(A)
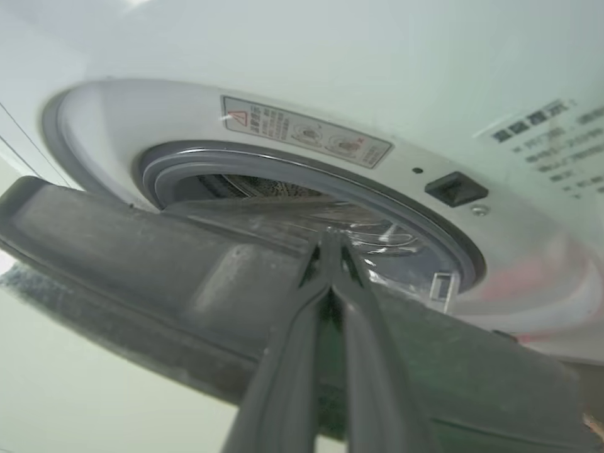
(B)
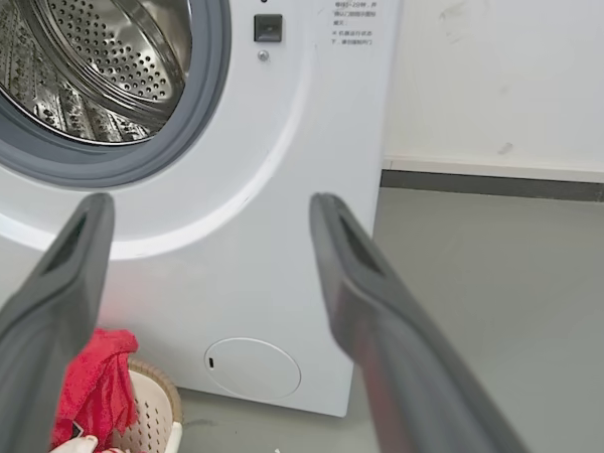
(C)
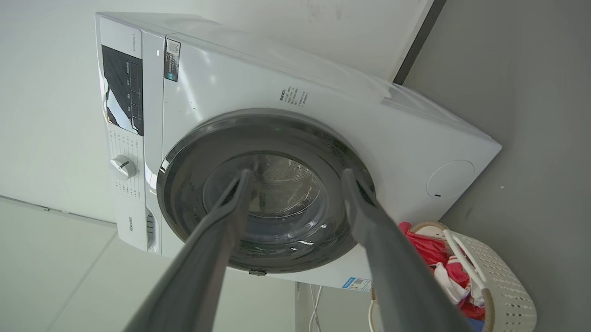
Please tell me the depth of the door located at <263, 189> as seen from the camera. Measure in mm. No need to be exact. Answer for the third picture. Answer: 575 mm
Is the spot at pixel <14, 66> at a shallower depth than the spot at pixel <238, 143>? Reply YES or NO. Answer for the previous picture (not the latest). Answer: NO
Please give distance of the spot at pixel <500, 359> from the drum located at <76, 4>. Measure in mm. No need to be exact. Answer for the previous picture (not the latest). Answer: 830 mm
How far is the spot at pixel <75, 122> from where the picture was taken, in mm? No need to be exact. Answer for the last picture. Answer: 1050 mm
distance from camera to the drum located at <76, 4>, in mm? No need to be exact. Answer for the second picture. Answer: 729 mm
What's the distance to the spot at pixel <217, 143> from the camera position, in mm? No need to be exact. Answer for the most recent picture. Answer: 409 mm
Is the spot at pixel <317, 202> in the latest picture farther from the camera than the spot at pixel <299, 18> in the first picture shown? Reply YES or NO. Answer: YES
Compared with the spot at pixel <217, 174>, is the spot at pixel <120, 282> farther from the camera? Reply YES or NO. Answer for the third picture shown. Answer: YES
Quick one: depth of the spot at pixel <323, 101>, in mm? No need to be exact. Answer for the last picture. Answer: 411 mm
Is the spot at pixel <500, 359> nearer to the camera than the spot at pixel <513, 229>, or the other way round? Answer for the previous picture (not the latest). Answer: The spot at pixel <500, 359>
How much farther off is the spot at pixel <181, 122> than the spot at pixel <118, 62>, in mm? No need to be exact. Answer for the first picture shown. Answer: 50 mm
